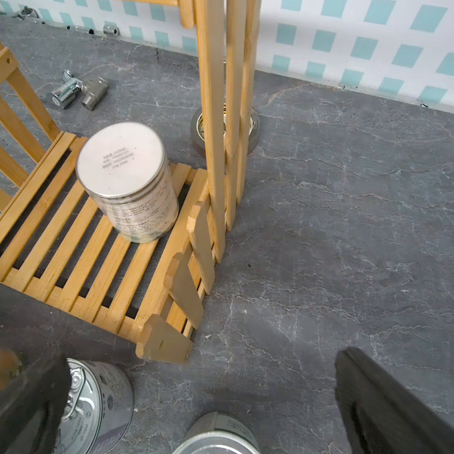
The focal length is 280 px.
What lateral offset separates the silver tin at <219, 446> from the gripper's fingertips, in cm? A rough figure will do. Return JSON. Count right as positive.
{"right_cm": 1}
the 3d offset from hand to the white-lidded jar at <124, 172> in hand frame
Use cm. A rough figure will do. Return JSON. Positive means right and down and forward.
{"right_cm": -7, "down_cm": 0, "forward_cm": 19}
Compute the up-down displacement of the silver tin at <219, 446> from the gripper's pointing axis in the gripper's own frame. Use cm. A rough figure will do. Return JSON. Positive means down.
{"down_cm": 11}
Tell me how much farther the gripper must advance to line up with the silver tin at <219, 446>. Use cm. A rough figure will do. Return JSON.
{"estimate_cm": 3}
